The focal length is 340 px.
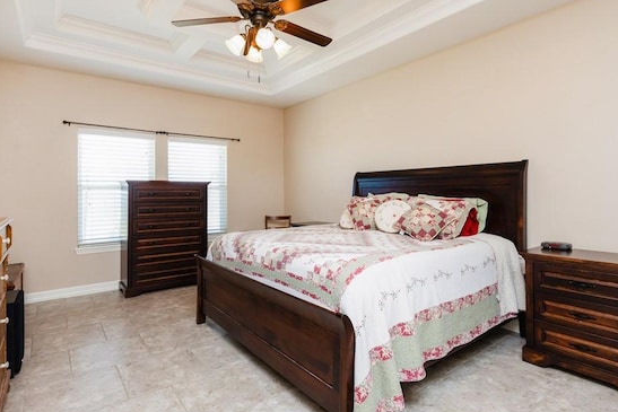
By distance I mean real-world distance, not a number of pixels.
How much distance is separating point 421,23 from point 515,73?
918 mm

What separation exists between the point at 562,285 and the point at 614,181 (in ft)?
2.89

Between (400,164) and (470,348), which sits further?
(400,164)

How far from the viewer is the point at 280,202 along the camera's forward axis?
5860 millimetres

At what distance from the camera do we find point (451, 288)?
216cm

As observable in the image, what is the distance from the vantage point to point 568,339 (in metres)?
2.30

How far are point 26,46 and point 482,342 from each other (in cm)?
497

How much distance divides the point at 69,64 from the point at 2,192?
1.56 meters

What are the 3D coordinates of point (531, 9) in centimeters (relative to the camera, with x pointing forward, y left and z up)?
(271, -177, 156)

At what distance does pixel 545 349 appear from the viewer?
2.40 m

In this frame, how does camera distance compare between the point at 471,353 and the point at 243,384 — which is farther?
the point at 471,353

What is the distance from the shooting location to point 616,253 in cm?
244

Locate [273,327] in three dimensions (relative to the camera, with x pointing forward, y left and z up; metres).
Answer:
(2.16, 0.22, -0.76)

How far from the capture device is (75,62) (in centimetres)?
368

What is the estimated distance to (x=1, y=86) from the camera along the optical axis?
358 cm

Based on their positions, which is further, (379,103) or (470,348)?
(379,103)

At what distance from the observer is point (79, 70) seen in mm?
3920

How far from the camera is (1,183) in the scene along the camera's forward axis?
362 cm

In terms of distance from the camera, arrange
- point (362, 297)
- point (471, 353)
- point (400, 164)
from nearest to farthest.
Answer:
1. point (362, 297)
2. point (471, 353)
3. point (400, 164)

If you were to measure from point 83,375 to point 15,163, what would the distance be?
2715mm

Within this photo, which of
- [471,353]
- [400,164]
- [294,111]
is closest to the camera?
[471,353]

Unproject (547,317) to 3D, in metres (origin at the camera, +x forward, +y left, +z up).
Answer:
(2.39, -1.62, -0.76)

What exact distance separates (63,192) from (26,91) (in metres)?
1.16
